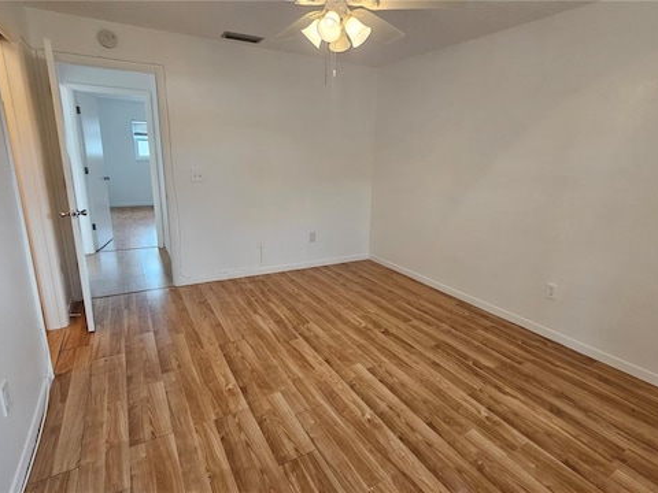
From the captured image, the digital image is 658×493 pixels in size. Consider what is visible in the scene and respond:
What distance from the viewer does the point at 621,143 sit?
2170 millimetres

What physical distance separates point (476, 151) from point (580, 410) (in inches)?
83.0

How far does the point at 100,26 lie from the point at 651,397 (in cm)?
463

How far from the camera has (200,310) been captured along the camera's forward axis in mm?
3155

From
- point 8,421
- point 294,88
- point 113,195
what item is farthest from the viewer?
point 113,195

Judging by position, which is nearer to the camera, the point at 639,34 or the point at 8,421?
the point at 8,421

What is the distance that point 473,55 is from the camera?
3.04 meters

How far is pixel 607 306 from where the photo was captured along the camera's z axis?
2340mm

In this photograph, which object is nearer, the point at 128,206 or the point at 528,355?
the point at 528,355

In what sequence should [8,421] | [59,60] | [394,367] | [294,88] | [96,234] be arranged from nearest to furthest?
1. [8,421]
2. [394,367]
3. [59,60]
4. [294,88]
5. [96,234]

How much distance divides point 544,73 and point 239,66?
8.67 ft

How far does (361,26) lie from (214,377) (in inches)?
83.4

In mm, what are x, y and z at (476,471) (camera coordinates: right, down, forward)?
(653, 995, 1568)

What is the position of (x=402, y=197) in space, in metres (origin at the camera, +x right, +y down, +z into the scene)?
(0.84, -0.55, 4.08)

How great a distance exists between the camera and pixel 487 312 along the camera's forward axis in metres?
3.14

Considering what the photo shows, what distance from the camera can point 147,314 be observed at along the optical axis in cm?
308

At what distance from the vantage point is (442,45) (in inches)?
128

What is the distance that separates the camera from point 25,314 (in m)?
1.89

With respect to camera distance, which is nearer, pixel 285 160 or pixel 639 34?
pixel 639 34

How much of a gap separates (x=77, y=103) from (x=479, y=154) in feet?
15.5

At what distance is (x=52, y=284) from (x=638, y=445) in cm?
376

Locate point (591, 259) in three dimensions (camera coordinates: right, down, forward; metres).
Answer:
(1.80, 0.09, 2.40)

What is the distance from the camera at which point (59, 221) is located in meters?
3.08
